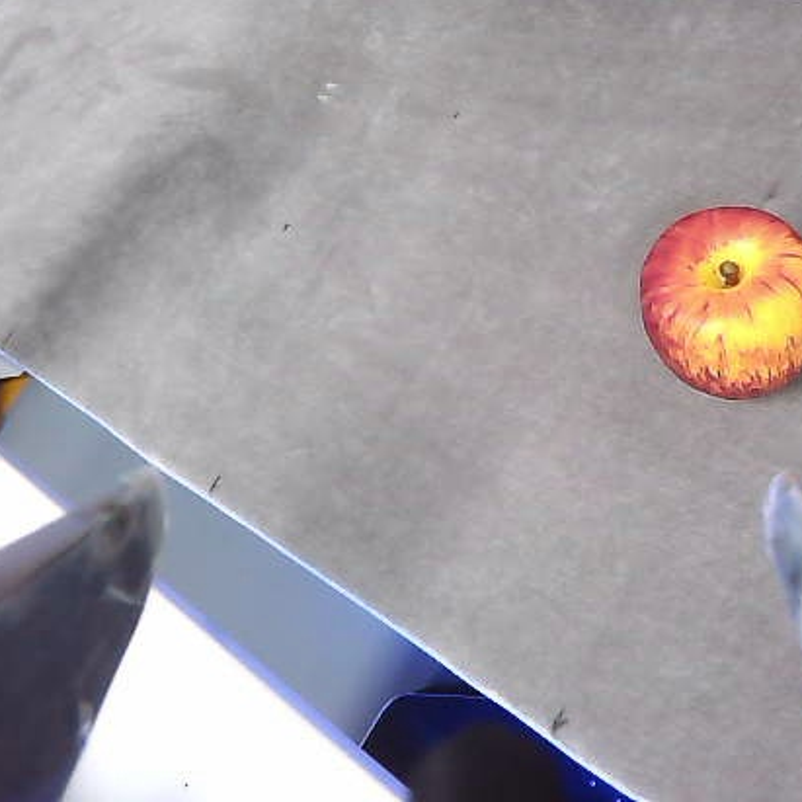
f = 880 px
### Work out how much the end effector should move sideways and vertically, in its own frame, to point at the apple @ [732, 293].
Right: 9.8 centimeters, then down: 3.3 centimeters.

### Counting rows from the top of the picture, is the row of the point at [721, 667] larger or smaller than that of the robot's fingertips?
Larger.

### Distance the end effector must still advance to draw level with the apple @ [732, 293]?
Approx. 19.6 centimeters.

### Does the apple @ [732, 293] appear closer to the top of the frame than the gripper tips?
Yes.

